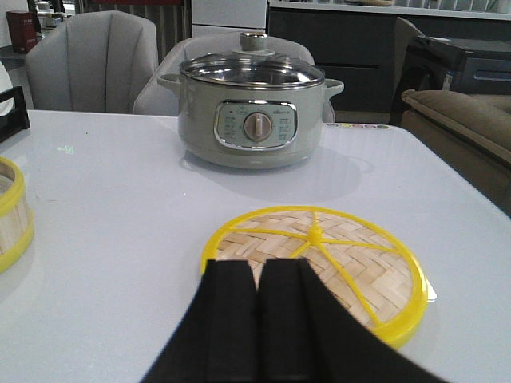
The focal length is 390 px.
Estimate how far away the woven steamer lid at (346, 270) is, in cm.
39.2
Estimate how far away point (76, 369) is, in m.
0.29
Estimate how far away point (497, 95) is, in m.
1.73
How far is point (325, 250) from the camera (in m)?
0.38
